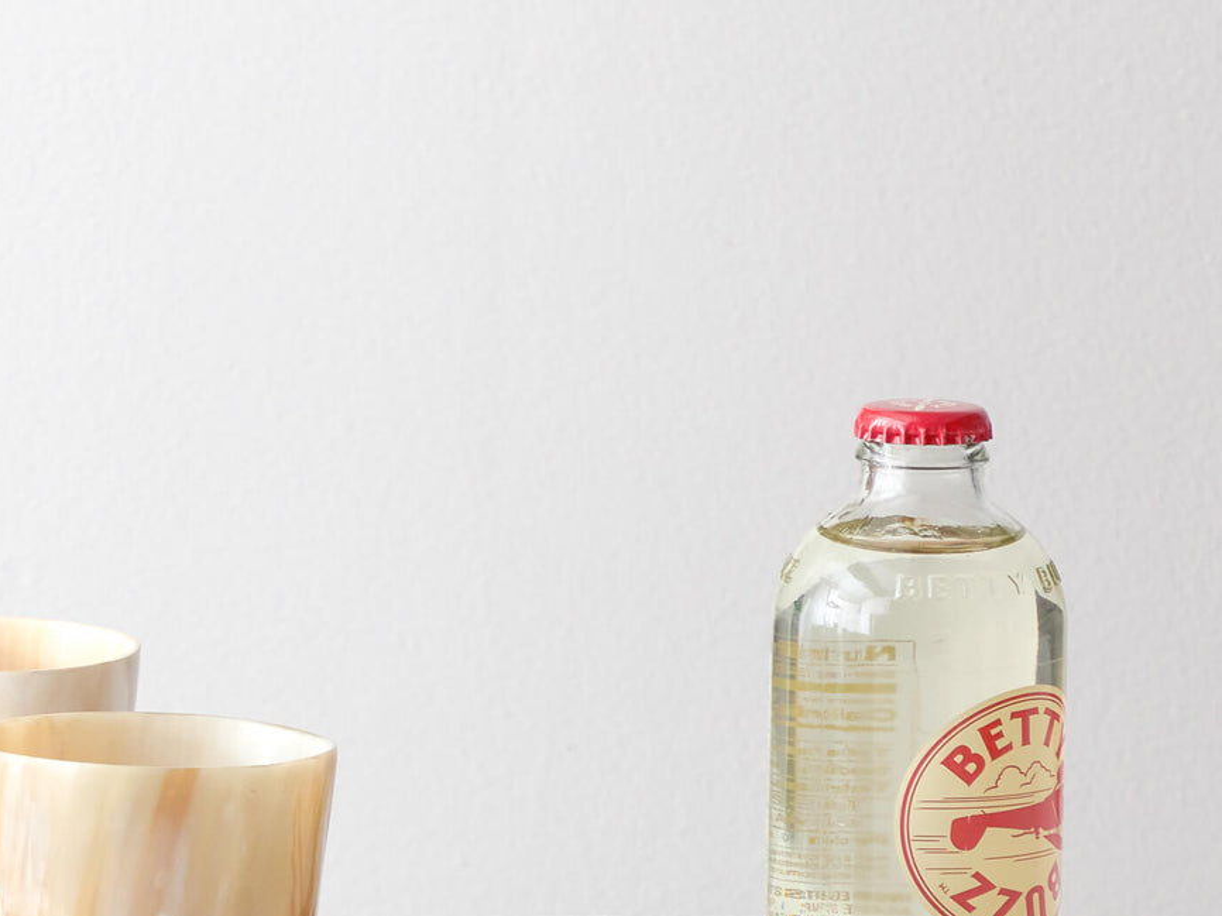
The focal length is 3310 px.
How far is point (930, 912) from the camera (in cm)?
73.1
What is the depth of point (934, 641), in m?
0.770
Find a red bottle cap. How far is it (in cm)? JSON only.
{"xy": [923, 422], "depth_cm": 74.1}
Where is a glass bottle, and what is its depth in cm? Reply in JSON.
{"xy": [917, 743], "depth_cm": 76.3}
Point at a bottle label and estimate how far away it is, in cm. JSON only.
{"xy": [989, 819], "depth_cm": 72.6}
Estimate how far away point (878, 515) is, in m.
0.785
